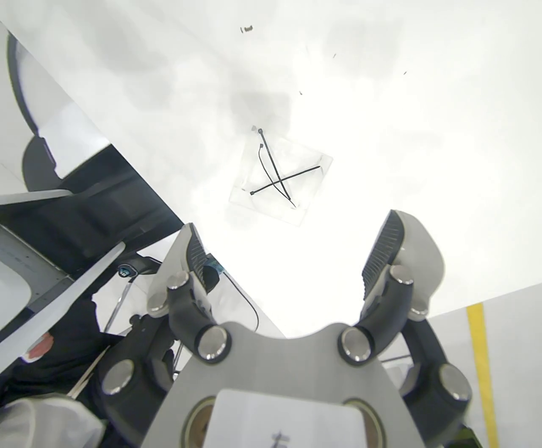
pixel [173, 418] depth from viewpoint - 4.6 cm
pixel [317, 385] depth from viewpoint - 5.1 cm
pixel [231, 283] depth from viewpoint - 122.7 cm
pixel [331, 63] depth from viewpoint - 20.0 cm
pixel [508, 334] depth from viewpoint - 135.1 cm
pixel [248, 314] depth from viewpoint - 135.3 cm
